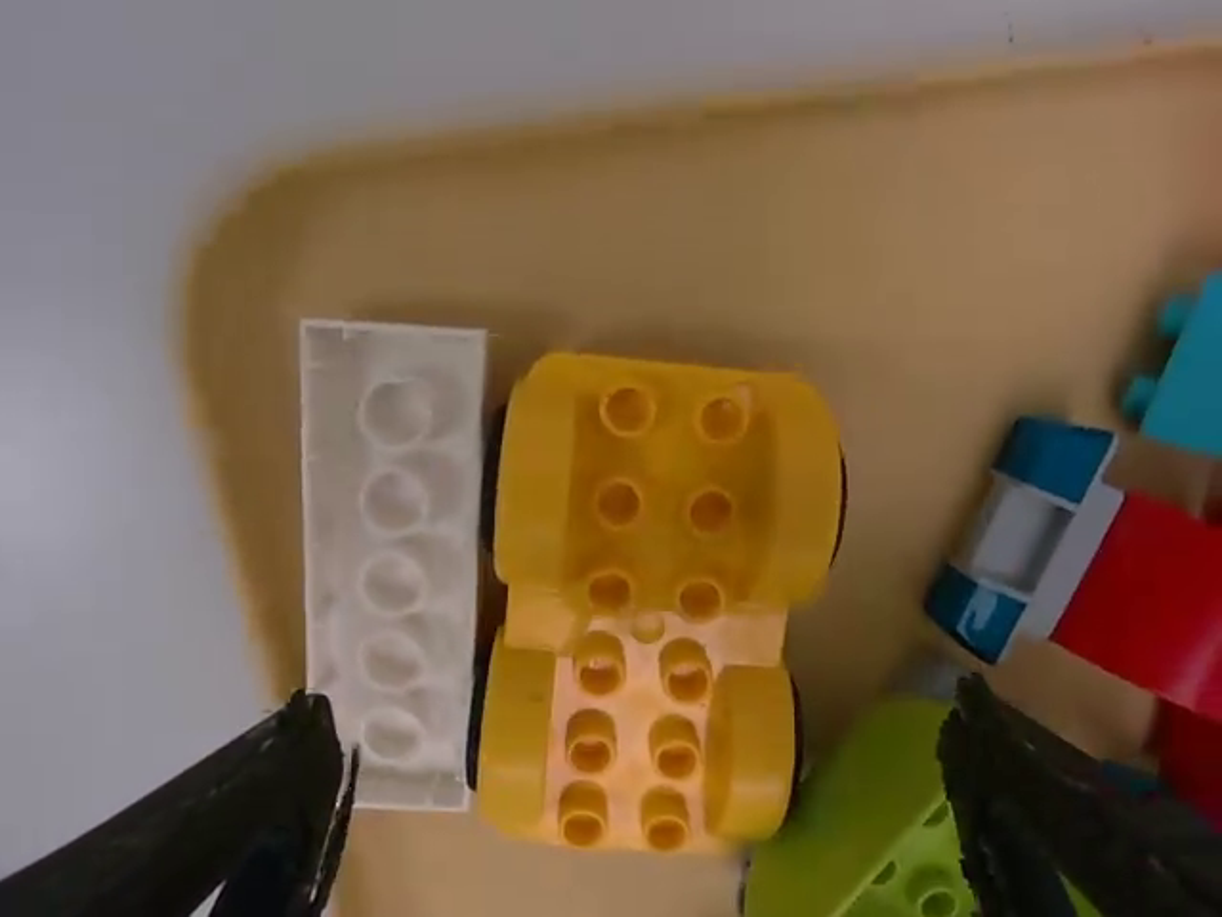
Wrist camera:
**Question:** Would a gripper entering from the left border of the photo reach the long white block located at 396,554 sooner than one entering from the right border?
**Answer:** Yes

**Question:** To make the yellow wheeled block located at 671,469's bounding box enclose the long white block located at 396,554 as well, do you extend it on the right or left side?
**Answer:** Left

